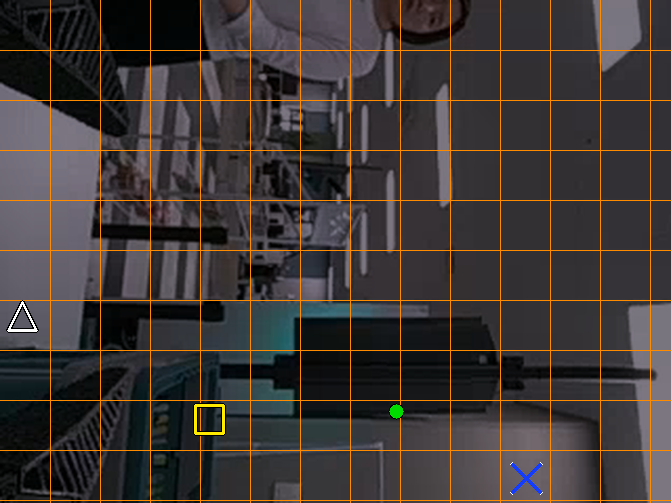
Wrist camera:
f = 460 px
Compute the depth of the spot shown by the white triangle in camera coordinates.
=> 0.54 m
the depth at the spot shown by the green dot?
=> 1.63 m
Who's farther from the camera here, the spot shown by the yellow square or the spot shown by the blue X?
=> the spot shown by the blue X
